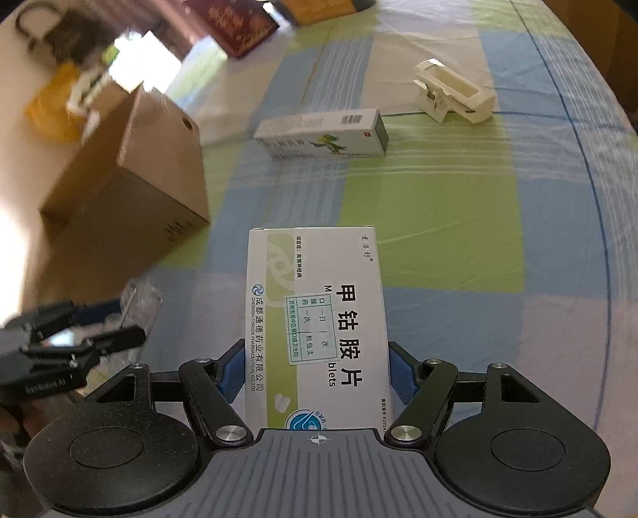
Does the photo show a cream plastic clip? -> Yes.
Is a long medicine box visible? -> Yes.
